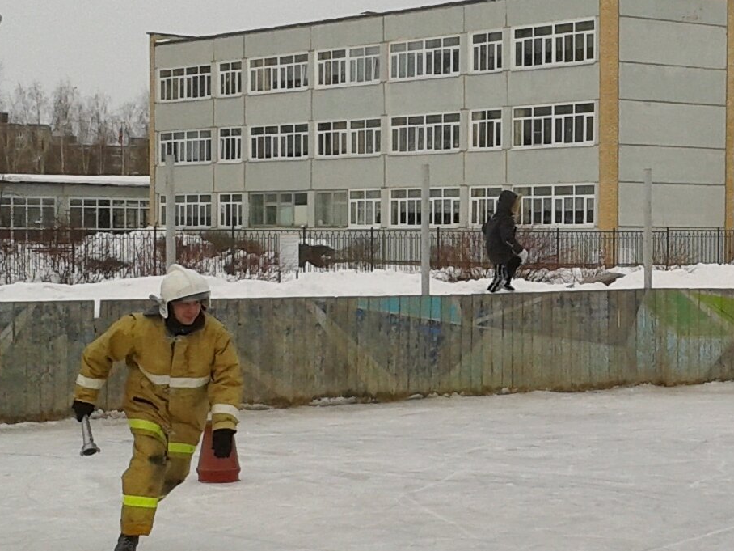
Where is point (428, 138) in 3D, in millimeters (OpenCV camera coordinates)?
(2524, -5576, 58083)

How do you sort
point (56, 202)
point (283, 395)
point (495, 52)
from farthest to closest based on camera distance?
point (56, 202) > point (495, 52) > point (283, 395)

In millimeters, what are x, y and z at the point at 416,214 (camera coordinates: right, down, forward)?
(2039, -2487, 58348)

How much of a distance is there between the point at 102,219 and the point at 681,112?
37.0m

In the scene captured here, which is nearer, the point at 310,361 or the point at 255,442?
the point at 255,442

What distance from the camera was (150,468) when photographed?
8.07 meters

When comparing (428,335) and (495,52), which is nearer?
(428,335)

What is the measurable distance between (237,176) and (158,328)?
5717 centimetres

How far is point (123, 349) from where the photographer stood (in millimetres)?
8101

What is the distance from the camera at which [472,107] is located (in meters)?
56.5

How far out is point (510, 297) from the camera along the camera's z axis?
17487 millimetres

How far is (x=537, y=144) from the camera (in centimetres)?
5474

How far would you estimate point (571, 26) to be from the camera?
53.5 metres

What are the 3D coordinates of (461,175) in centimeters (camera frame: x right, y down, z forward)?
(379, -397, 5675)

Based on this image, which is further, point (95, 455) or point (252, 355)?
point (252, 355)

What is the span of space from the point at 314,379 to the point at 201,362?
314 inches

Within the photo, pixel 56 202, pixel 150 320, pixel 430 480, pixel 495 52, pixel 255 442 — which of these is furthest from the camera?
pixel 56 202

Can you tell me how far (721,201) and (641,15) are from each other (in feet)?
25.9

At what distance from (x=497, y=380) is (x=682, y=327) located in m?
2.83

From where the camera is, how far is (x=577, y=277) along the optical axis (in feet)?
122

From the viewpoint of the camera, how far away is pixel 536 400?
55.6 ft

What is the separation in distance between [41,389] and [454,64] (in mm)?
43950

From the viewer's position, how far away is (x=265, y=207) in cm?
6437
